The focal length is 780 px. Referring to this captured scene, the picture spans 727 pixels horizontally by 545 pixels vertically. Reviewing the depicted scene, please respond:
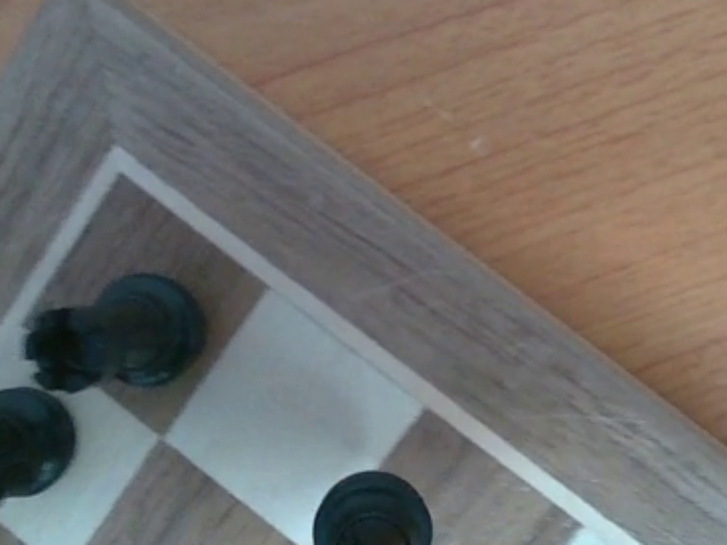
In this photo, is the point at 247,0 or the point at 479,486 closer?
the point at 479,486

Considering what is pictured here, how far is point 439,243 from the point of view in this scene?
0.115 metres

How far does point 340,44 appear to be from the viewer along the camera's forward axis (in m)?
0.141

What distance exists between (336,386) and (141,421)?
0.108 ft

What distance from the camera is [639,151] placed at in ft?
0.438

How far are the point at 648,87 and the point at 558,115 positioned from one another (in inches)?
0.62

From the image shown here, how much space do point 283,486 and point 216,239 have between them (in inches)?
1.57

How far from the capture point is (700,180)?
132 millimetres

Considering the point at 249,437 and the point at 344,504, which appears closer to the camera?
the point at 344,504

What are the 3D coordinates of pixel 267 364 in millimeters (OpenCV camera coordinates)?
(-15, 14, 120)

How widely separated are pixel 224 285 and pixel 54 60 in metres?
0.045

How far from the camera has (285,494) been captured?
12.0 centimetres

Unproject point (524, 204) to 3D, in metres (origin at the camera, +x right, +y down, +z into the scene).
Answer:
(0.028, -0.012, 0.137)

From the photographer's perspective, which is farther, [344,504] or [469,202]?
[469,202]

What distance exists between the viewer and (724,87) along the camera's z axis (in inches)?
5.16

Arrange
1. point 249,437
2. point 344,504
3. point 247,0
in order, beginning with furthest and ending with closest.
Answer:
point 247,0 → point 249,437 → point 344,504

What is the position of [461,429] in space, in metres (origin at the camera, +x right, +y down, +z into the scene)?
(0.015, 0.024, 0.115)

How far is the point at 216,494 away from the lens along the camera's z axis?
12.2 centimetres

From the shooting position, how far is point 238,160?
119 mm

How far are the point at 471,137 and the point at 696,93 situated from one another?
0.126ft

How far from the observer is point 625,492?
0.111 metres

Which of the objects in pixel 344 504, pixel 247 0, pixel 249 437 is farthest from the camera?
pixel 247 0

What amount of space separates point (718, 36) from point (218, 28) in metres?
0.087
